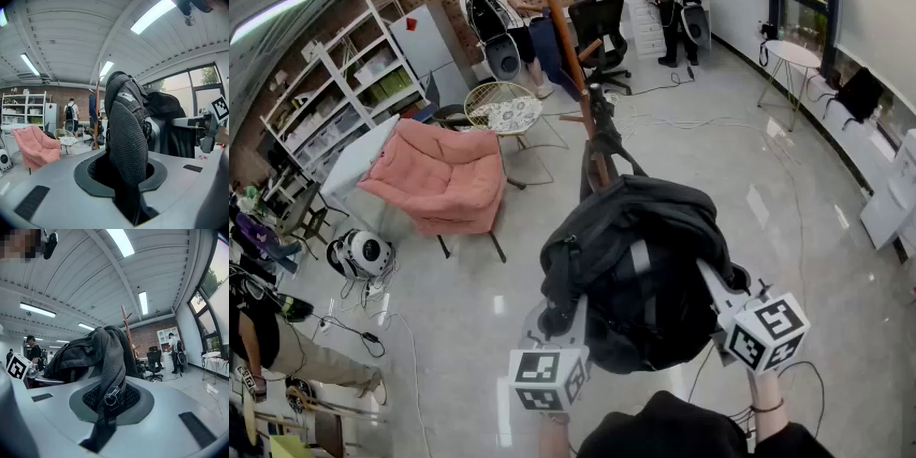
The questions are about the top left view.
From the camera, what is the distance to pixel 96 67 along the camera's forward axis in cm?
207.6

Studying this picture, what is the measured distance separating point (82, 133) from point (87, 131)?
1.127m

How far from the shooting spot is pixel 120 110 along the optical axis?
0.069 m

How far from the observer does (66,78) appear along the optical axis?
2840 millimetres

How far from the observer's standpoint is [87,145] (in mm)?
2227

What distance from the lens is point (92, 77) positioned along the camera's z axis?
9.082 feet

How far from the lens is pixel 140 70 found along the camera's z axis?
7.769 feet

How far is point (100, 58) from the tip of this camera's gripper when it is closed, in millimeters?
2337

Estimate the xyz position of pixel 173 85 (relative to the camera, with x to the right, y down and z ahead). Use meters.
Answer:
(2.112, -1.067, 1.843)

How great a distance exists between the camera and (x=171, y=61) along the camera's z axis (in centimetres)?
141.4

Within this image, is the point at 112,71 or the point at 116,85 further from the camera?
the point at 112,71

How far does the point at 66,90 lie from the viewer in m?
3.009

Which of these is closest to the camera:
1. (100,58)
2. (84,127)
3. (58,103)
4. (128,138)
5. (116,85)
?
(128,138)

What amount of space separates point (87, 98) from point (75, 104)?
72.2 cm

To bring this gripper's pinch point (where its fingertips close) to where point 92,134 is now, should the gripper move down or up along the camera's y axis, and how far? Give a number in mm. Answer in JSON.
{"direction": "down", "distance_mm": 627}

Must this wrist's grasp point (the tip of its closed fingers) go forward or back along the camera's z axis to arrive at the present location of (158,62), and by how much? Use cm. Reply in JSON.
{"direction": "forward", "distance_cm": 163.5}

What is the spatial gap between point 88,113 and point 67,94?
1.506 m

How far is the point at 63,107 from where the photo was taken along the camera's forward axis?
2959mm

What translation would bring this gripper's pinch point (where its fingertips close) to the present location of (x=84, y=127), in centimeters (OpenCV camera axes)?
(-107.1, 39.9, 217.6)

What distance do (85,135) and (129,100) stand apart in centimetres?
325.5

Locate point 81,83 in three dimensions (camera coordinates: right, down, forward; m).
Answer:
(-1.676, -1.551, 3.092)

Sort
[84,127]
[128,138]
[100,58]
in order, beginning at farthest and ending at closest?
[84,127], [100,58], [128,138]

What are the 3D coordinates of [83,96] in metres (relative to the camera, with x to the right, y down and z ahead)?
(-1.702, -0.974, 3.414)

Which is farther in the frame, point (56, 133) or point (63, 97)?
point (63, 97)

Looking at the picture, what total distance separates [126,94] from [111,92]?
0.062 feet

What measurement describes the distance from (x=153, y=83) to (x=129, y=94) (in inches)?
132.00

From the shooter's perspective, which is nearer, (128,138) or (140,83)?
(128,138)
